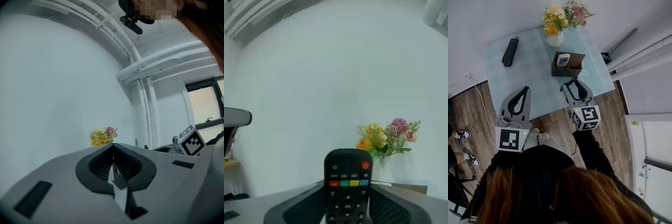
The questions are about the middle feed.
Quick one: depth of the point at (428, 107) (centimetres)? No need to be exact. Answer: About 49 cm from the camera.
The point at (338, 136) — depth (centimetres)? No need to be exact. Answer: 64 cm, roughly.
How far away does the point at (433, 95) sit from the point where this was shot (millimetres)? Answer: I'd estimate 490 mm.
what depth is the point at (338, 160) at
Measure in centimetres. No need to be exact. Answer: Approximately 9 cm.
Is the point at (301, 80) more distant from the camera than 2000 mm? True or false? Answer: false
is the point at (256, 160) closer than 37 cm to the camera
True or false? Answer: false
